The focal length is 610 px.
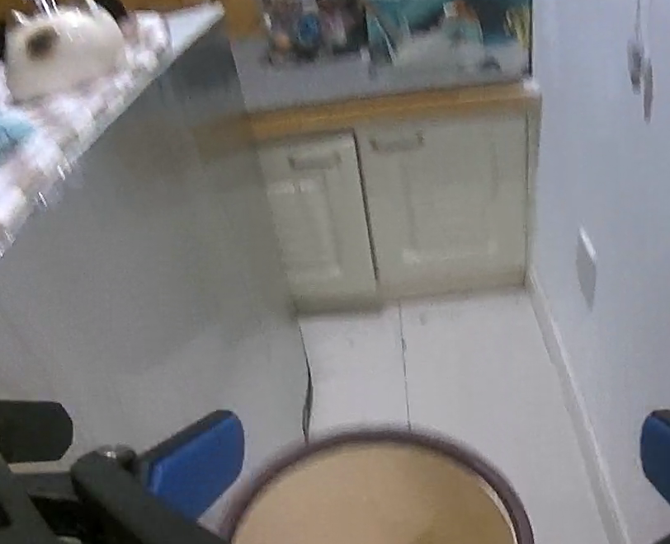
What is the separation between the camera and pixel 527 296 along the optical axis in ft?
4.594

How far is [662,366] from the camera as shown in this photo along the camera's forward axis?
64.4 cm

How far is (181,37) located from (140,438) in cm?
57.7

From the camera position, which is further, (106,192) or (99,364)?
(106,192)

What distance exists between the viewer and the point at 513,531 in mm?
428

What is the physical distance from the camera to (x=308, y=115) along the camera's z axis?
1176mm

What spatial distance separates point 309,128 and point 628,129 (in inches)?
26.09

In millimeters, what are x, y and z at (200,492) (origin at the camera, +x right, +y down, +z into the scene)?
(-27, 42, 112)

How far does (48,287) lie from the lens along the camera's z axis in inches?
18.24

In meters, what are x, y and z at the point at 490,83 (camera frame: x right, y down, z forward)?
(0.299, -0.374, 1.144)

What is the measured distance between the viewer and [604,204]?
810mm

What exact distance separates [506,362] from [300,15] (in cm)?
88.5

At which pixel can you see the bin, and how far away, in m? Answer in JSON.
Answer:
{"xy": [381, 505], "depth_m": 0.568}

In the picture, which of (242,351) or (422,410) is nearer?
(242,351)

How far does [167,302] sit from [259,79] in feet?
2.511

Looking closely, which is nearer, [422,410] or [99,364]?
[99,364]

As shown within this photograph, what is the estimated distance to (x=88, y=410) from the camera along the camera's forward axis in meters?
0.499

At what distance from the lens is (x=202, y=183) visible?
0.847 meters
